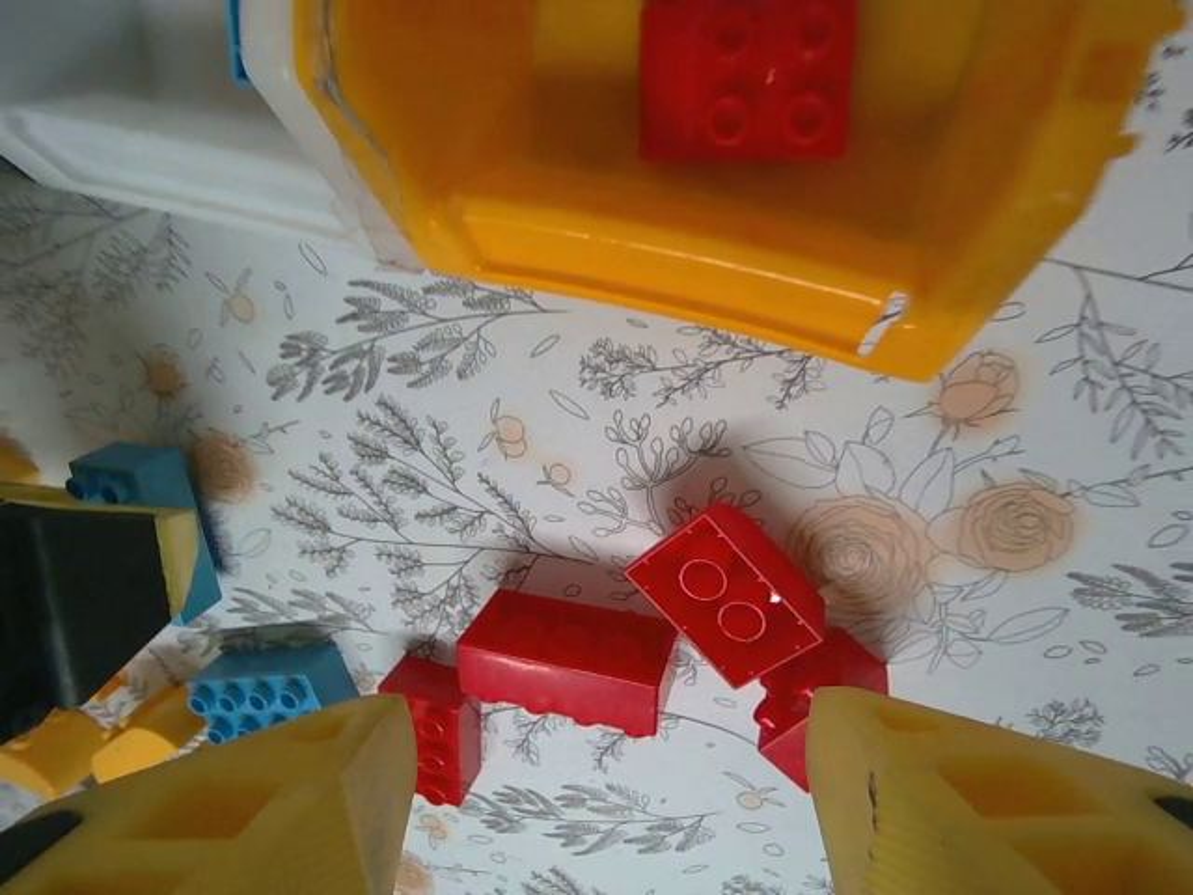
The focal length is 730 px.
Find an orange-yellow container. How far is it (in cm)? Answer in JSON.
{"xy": [481, 112], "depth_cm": 16.8}
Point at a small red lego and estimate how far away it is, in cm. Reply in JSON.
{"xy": [444, 713], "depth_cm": 25.1}
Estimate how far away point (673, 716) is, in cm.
24.6
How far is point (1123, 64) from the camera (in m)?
0.089
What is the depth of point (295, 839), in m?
0.061
